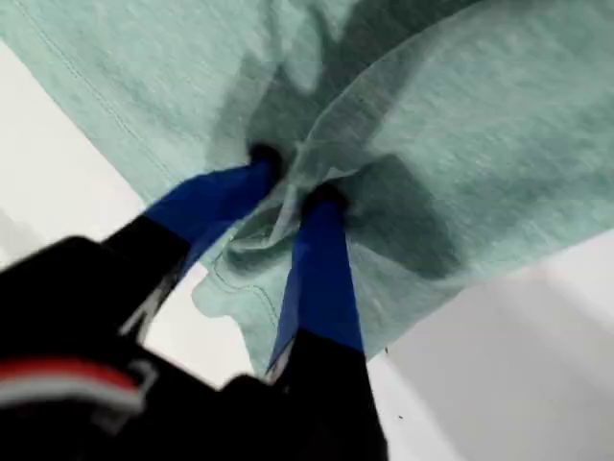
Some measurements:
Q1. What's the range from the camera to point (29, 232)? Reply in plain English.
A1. Seen from the camera, point (29, 232) lies at a depth of 27.8 cm.

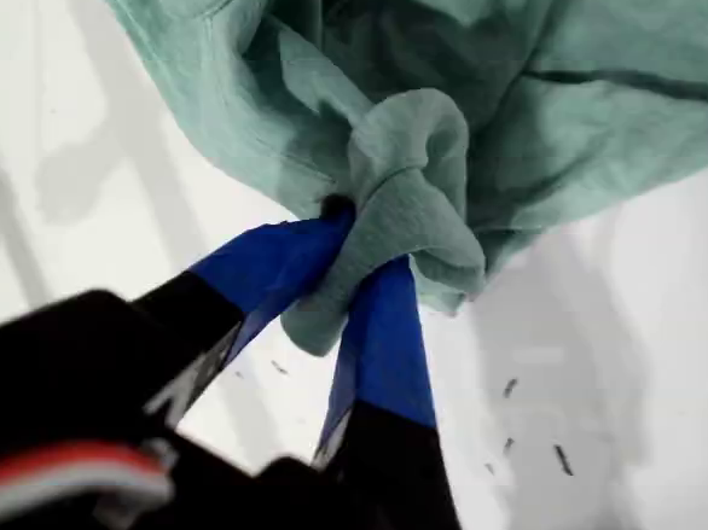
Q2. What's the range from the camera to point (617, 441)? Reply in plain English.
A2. Seen from the camera, point (617, 441) lies at a depth of 25.1 cm.

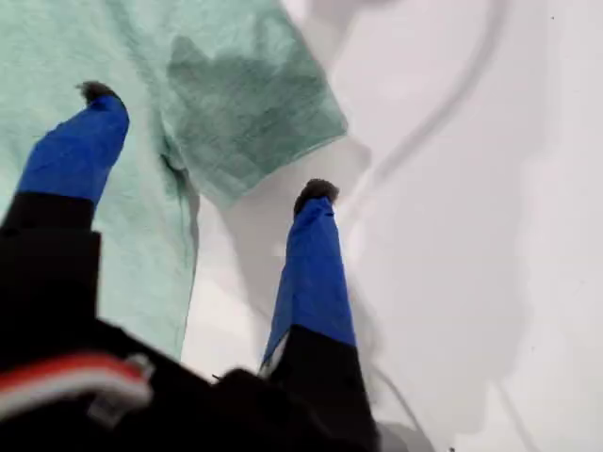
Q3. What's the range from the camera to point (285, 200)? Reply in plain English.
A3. Seen from the camera, point (285, 200) lies at a depth of 22.8 cm.

